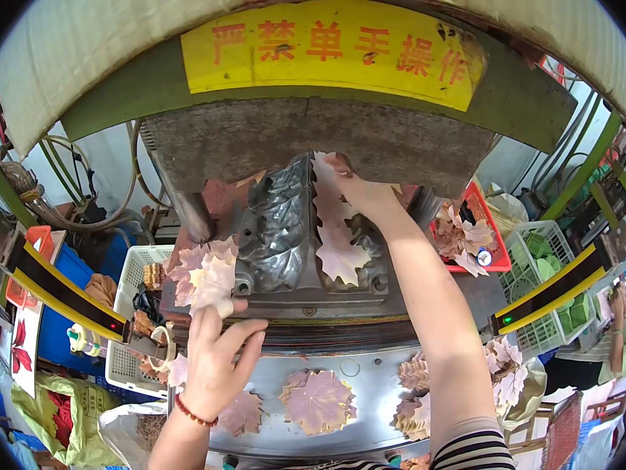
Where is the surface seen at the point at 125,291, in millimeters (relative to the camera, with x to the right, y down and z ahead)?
(-628, 185, 608)

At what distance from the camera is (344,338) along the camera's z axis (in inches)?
14.24

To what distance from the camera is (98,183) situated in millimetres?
885

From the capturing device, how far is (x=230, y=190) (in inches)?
17.96

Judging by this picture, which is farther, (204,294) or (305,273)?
(204,294)

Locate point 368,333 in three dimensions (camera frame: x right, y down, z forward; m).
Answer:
(0.091, 0.162, 0.365)

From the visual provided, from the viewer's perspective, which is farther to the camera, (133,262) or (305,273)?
(133,262)

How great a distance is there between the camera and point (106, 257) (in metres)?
0.81

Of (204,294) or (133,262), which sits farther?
(133,262)

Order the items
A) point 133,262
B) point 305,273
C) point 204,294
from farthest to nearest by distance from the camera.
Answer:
point 133,262 → point 204,294 → point 305,273

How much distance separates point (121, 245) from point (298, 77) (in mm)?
1216

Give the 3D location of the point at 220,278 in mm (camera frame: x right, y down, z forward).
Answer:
(-143, 66, 348)

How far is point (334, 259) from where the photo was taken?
12.07 inches

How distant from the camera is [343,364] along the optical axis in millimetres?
378

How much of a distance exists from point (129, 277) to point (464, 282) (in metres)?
1.00

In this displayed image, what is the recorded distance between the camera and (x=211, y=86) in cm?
7.6

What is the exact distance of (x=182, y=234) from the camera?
0.39m

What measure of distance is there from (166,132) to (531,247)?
39.59 inches

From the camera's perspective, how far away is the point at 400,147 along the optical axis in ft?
0.40

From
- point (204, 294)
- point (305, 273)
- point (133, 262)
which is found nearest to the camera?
point (305, 273)

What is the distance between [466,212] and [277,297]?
22.39 inches

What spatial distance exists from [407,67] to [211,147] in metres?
0.10

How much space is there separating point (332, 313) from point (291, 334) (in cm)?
8.0
